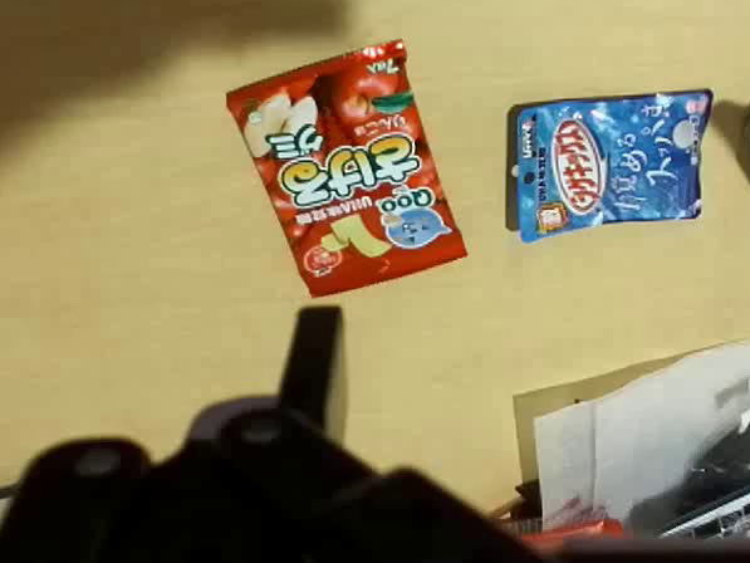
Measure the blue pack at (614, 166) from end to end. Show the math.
Real span ≈ 11.6 cm
Endpoints: (509, 174), (699, 160)
Apparent span = sqrt((699 - 509)^2 + (174 - 160)^2) = 191 px
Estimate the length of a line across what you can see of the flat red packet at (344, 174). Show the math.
Real span ≈ 9.7 cm
Endpoints: (269, 197), (430, 148)
Apparent span = sqrt((430 - 269)^2 + (197 - 148)^2) = 168 px
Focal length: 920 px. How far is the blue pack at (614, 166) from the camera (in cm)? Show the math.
Depth = focal length * real span / apparent span = 920 * 11.6 / 191 = 55.9 cm
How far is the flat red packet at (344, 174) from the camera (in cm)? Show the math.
Depth = focal length * real span / apparent span = 920 * 9.7 / 168 = 53.1 cm
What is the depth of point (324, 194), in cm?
53.3
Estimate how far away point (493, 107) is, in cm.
52.5
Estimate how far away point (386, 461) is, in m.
0.667
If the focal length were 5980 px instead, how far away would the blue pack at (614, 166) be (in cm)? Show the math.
Depth = focal length * real span / apparent span = 5980 * 11.6 / 191 = 363.2 cm
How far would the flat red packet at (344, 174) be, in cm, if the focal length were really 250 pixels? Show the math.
Depth = focal length * real span / apparent span = 250 * 9.7 / 168 = 14.4 cm
